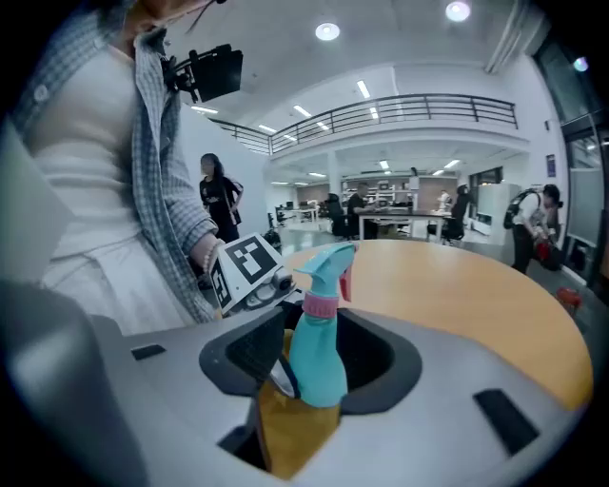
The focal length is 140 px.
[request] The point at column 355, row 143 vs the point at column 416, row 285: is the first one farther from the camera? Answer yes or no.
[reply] yes
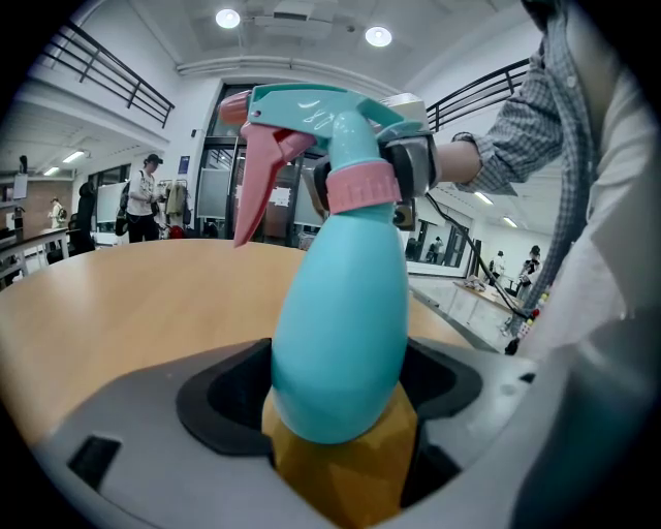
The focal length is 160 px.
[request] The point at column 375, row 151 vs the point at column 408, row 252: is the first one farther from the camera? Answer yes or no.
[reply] no
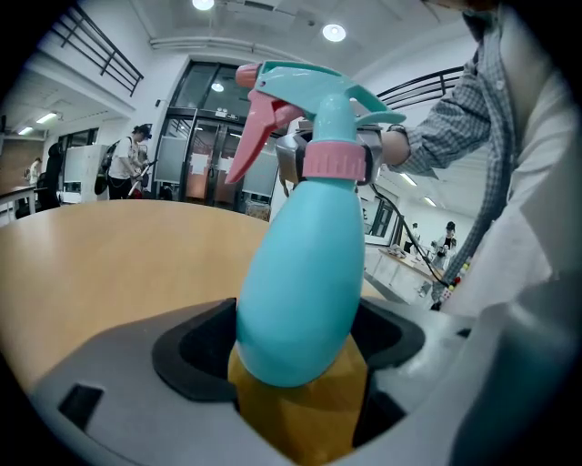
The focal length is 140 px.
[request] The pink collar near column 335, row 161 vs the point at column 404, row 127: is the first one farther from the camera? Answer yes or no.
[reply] no
